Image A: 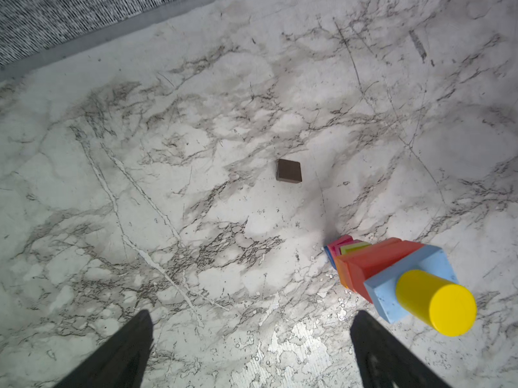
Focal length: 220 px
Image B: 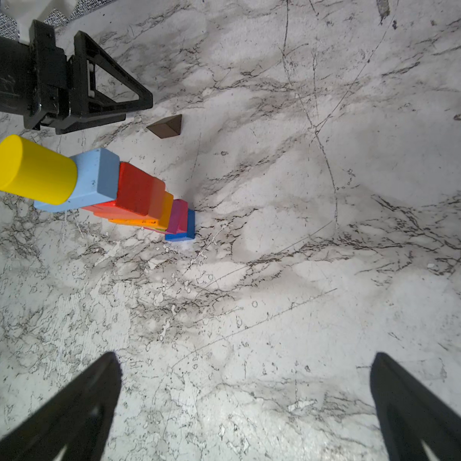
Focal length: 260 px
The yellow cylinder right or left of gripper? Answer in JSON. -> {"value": "left"}
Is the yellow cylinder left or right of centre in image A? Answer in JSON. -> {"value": "right"}
